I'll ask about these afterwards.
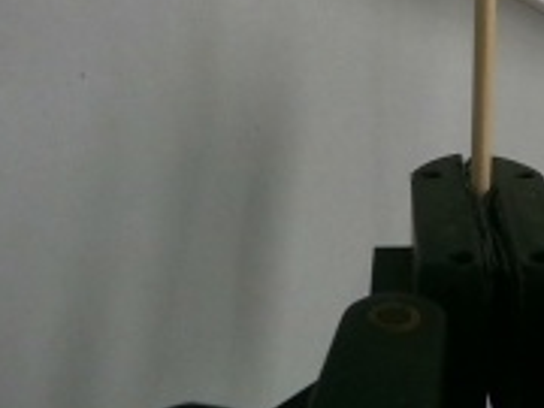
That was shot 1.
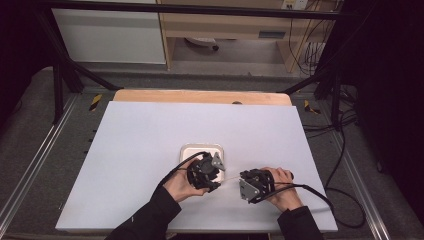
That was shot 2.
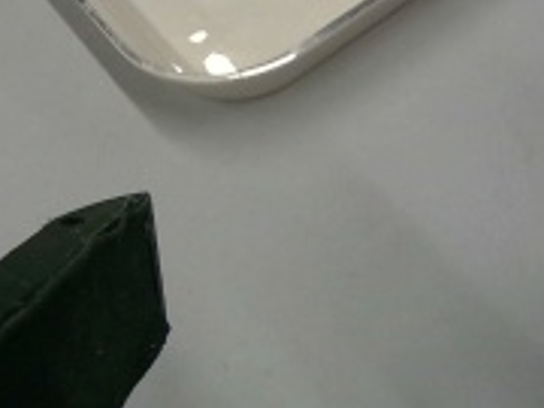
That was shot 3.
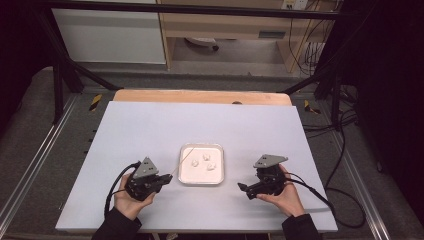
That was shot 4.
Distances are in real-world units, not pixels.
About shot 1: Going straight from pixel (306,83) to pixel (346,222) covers 0.031 meters.
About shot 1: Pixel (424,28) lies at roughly 0.151 meters from the camera.
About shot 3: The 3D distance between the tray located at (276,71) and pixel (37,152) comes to 0.065 meters.
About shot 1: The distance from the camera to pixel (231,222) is 0.129 meters.
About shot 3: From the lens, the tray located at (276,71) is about 0.154 meters away.
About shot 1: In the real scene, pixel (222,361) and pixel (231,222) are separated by 0.026 meters, point to point.
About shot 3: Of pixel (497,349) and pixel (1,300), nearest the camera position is pixel (1,300).
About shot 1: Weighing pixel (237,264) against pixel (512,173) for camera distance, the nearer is pixel (512,173).
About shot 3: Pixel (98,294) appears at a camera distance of 0.081 meters.
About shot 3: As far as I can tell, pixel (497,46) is 0.165 meters from the camera.
